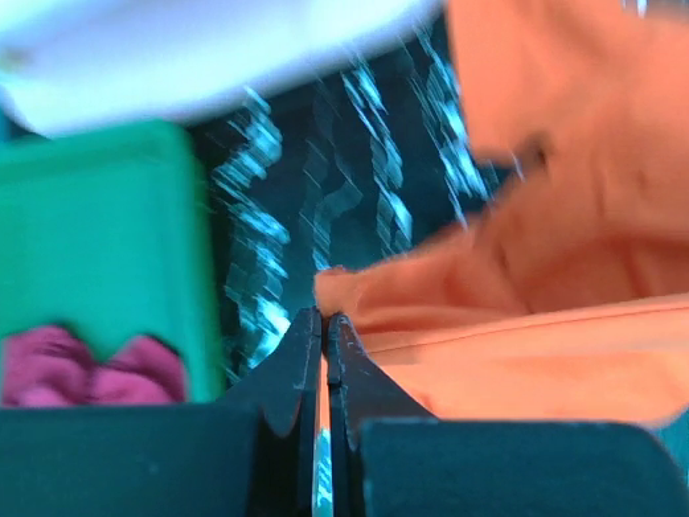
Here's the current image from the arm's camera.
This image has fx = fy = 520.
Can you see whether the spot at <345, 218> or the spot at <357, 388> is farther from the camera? the spot at <345, 218>
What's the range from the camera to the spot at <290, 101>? about 40.5 cm
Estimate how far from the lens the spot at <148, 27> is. about 39.5 cm
